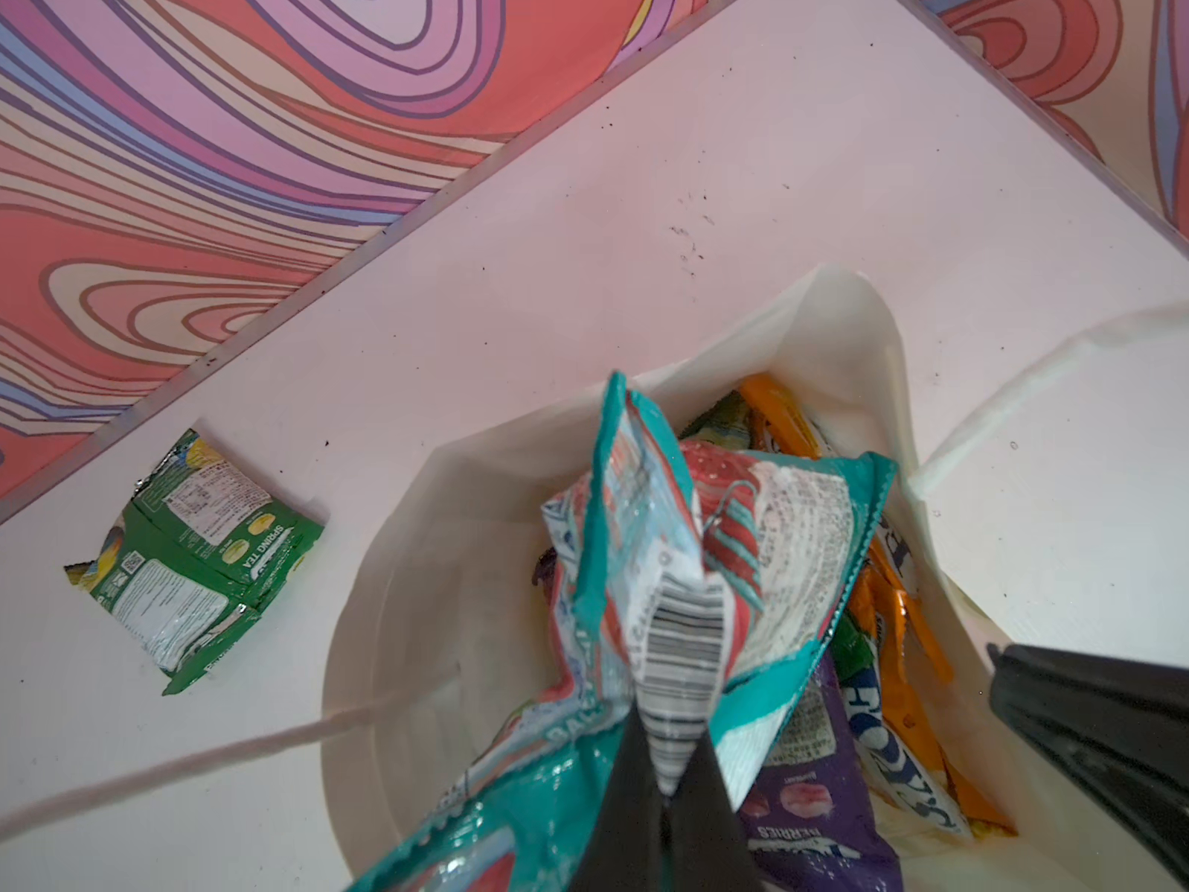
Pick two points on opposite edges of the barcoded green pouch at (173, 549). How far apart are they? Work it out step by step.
Physical size ≈ 13.2 cm
Opposite edges: (125, 508), (255, 621)
Size in the image = √((255 − 125)² + (621 − 508)²) = 172 px
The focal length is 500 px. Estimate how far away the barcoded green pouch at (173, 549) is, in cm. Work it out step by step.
Depth = focal length × physical size ÷ size in the image = 500 × 13.2 ÷ 172 = 38.4 cm
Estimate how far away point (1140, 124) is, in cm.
42.8
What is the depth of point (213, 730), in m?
0.374
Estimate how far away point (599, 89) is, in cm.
49.4
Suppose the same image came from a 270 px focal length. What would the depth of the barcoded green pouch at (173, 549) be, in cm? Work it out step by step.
Depth = focal length × physical size ÷ size in the image = 270 × 13.2 ÷ 172 = 20.7 cm
